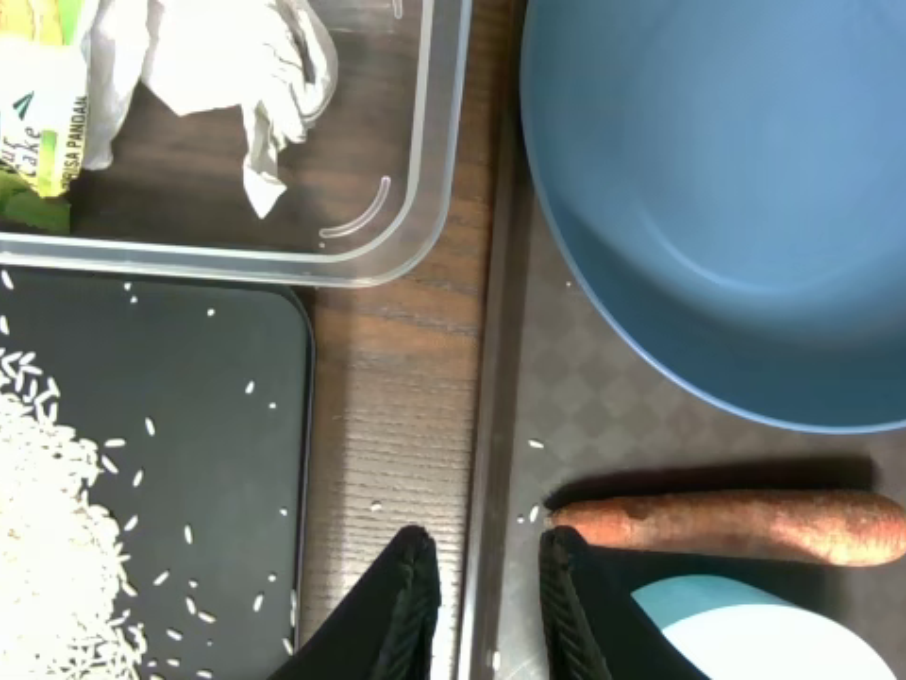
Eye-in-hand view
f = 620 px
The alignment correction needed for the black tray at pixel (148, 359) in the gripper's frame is 4.5in to the left and 1.0in down.
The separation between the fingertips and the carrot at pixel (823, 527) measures 6.7in.
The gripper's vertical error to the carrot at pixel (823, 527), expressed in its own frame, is 3.1in down.
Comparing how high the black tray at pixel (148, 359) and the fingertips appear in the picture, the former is higher.
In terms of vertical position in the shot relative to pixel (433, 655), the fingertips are further up.
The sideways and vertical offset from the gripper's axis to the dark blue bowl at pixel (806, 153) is 4.7in to the right and 1.4in up.
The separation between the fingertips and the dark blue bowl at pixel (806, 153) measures 8.1in.
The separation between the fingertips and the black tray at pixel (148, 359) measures 6.4in.
